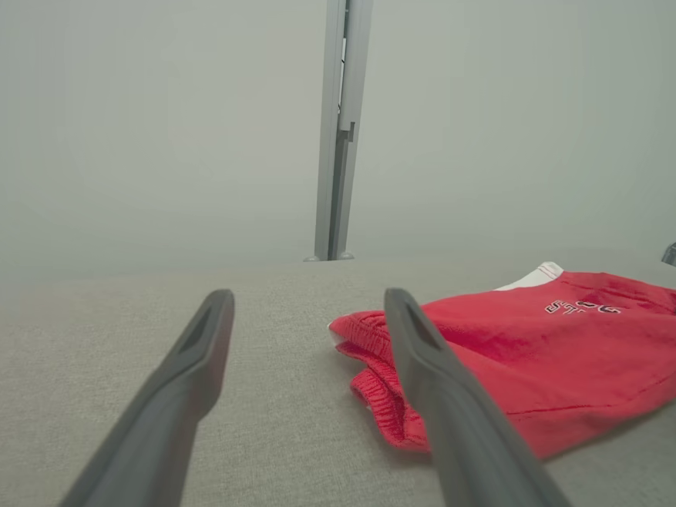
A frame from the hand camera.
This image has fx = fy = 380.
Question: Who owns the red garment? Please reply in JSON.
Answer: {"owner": null, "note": "The photo doesn't show who owns the red garment, so I can't tell."}

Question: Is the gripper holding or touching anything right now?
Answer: The gripper isn't holding anything; its fingers are open, and the right one overlaps the red fabric in view, but I can't tell if it touches it.

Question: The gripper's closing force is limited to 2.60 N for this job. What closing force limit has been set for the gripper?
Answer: 2.60 N

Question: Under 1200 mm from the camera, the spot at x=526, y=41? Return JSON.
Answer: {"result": true}

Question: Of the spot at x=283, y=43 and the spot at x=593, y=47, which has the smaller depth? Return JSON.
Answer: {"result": "spot at x=283, y=43"}

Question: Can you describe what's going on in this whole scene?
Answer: Two grey gripper fingers reach over a plain greyish surface, with a crumpled red garment with ribbed edging and some dark and white lettering lying on the right. Behind it is a pale, blank background with a grey metal post standing near the middle.

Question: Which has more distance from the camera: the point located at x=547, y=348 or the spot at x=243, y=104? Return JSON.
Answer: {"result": "spot at x=243, y=104"}

